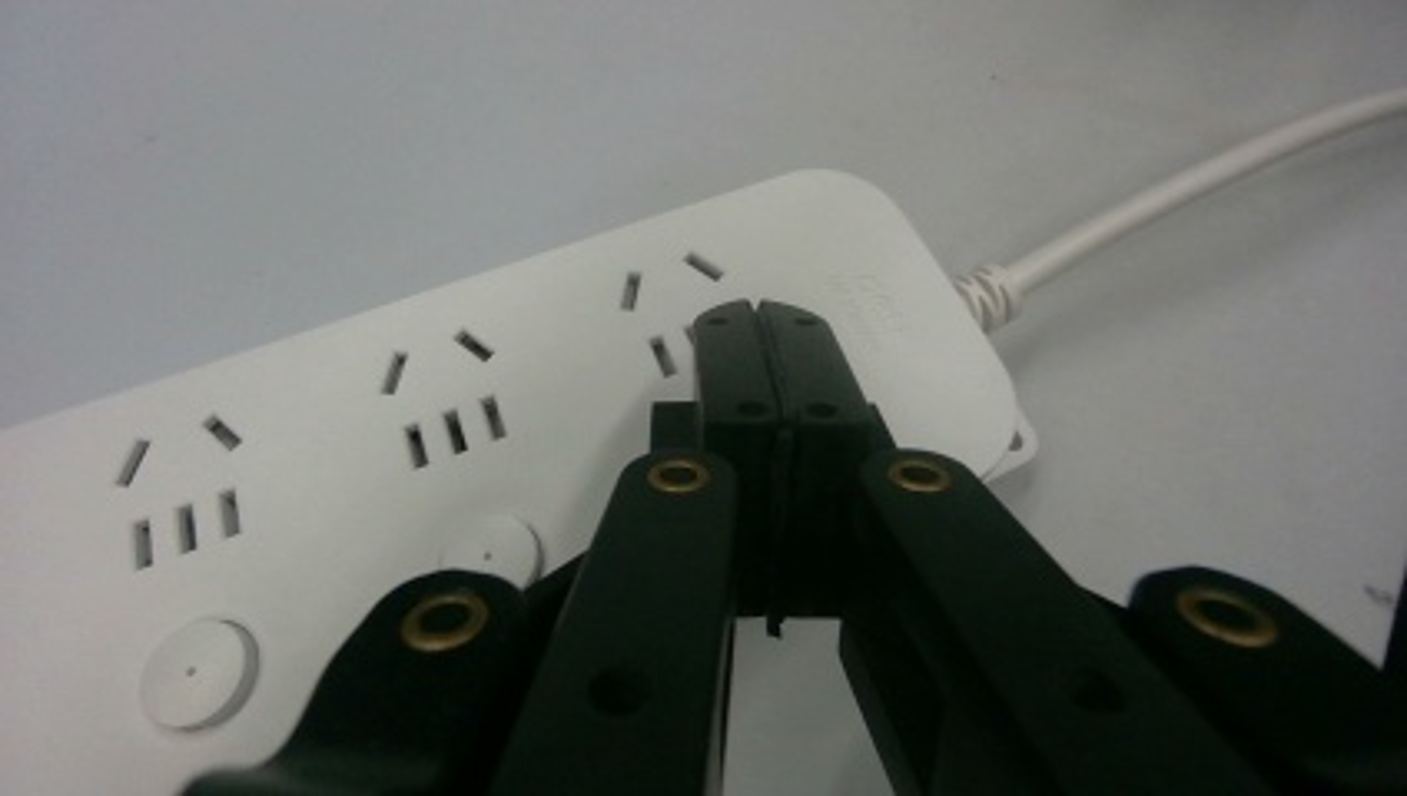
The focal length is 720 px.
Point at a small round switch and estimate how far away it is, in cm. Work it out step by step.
Pixel: (204, 674)
Opposite edges: (144, 674), (257, 674)
Span in pixels = 257 − 144 = 113 px
Physical span ≈ 1.6 cm
Depth = focal length × physical span ÷ span in pixels = 720 × 1.6 ÷ 113 = 10.2 cm
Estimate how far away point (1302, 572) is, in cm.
13.4
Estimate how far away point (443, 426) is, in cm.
11.5
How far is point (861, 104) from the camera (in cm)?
18.9
